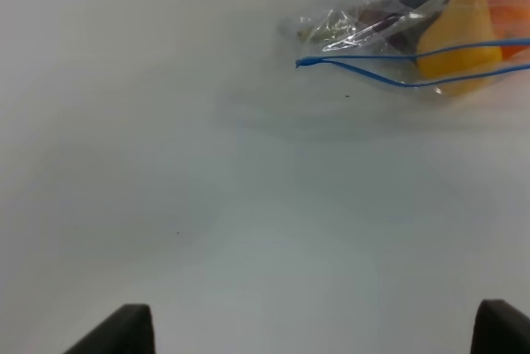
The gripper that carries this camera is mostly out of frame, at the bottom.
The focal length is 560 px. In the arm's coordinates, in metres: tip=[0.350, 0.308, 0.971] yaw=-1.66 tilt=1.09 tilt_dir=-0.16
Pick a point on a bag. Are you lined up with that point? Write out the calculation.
Bag: at (444, 35)
Going straight down, the gripper lands: below the picture
Gap right in the picture ≈ 0.139 m
Gap up in the picture ≈ 0.352 m
Picture right, in the arm's axes = (cos(yaw), sin(yaw)) = (cos(-1.66), sin(-1.66)) = (-0.089, -0.996)
Picture up, in the arm's axes = (-sin(yaw), cos(yaw)) = (0.996, -0.089)
Move = gap right × picture right + gap up × picture up = 0.139 × (-0.089, -0.996) + 0.352 × (0.996, -0.089) = (0.338, -0.170) m
New position = tip + move = (0.350, 0.308) + (0.338, -0.170) = (0.688, 0.138) m
Distance to move = √(0.338² + (-0.170)²) = 0.378 m
Lined up (within 0.02 m)? 0.378 ≥ 0.02, so no
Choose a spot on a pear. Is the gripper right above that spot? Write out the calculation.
Pear: at (464, 23)
Going straight down, the gripper lands: below the picture
Gap right in the picture ≈ 0.152 m
Gap up in the picture ≈ 0.353 m
Picture right, in the arm's axes = (cos(yaw), sin(yaw)) = (cos(-1.66), sin(-1.66)) = (-0.089, -0.996)
Picture up, in the arm's axes = (-sin(yaw), cos(yaw)) = (0.996, -0.089)
Move = gap right × picture right + gap up × picture up = 0.152 × (-0.089, -0.996) + 0.353 × (0.996, -0.089) = (0.338, -0.183) m
New position = tip + move = (0.350, 0.308) + (0.338, -0.183) = (0.688, 0.125) m
Distance to move = √(0.338² + (-0.183)²) = 0.384 m
Lined up (within 0.02 m)? 0.384 ≥ 0.02, so no
